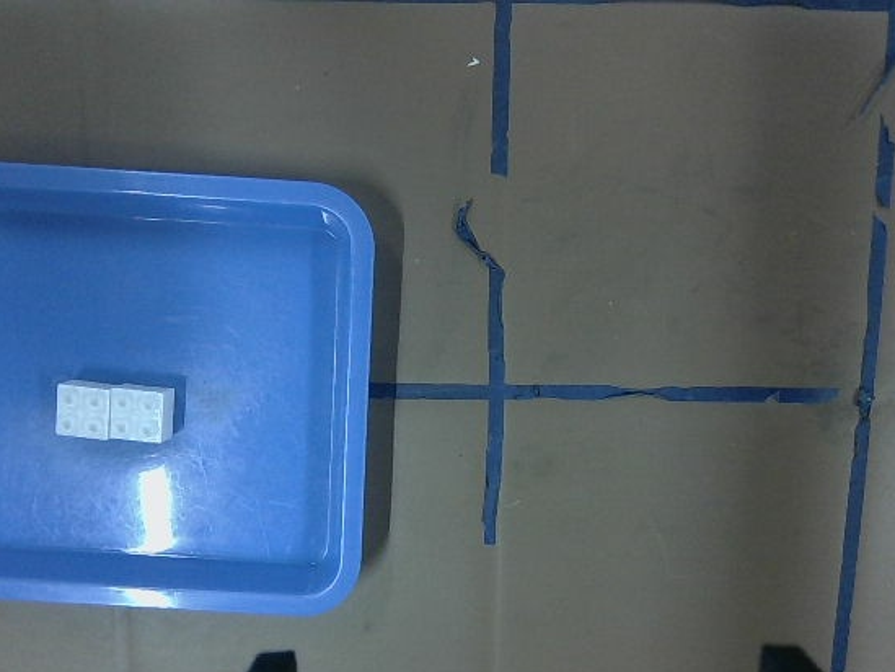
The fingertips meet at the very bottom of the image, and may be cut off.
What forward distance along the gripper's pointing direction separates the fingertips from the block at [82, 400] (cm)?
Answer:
That'd be 30.6 cm.
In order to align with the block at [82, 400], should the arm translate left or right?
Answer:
The answer is left.
